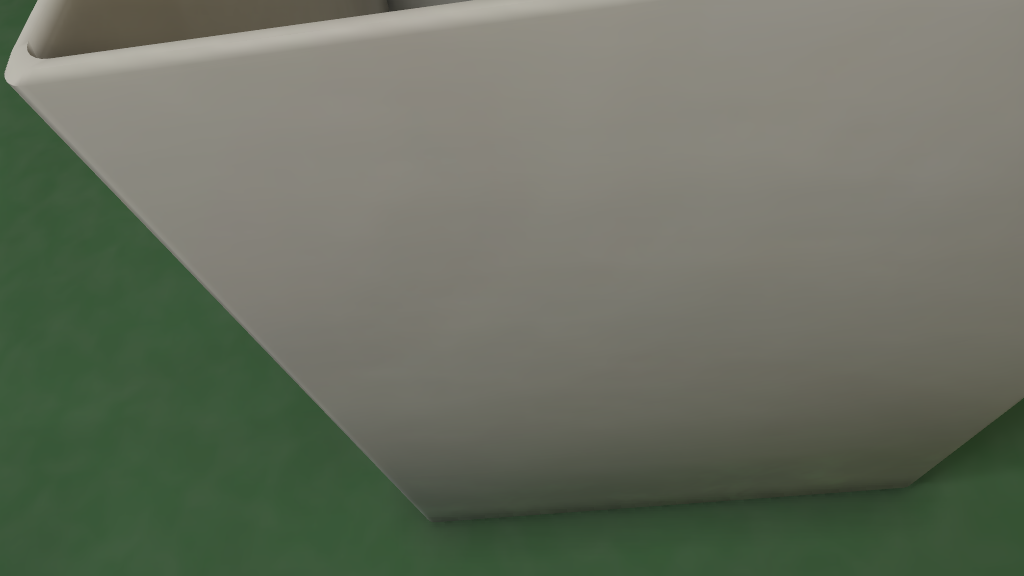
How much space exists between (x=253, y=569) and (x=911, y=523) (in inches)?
23.86

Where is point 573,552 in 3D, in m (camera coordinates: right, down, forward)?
(0.056, 0.243, 0.633)

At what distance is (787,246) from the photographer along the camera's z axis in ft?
0.939

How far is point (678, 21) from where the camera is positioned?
0.190 m

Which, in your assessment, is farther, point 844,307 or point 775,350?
point 775,350

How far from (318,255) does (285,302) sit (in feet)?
0.139

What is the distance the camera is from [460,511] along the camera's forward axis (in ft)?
2.061

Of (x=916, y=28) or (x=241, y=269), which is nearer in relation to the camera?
(x=916, y=28)

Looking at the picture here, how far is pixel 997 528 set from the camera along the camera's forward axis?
0.600 metres

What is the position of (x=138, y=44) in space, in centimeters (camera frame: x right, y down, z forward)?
(-13.9, -9.1, 25.7)

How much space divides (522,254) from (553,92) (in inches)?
3.41

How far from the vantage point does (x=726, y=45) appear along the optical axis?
0.198 metres

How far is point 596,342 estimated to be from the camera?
35.3 centimetres

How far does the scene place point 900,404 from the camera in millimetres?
445

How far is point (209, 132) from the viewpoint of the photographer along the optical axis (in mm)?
218

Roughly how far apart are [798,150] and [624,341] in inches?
5.68

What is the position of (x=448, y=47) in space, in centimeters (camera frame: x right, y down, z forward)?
(-1.8, -6.8, 19.4)

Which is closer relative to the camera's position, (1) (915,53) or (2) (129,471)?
(1) (915,53)

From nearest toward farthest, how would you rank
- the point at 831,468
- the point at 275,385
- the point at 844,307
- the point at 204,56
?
the point at 204,56
the point at 844,307
the point at 831,468
the point at 275,385

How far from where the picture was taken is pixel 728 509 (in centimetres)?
63.6

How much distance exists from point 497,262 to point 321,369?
0.135 metres

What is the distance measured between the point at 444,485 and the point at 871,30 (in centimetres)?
45.7

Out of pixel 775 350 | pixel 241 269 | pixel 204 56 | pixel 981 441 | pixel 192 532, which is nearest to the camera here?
pixel 204 56
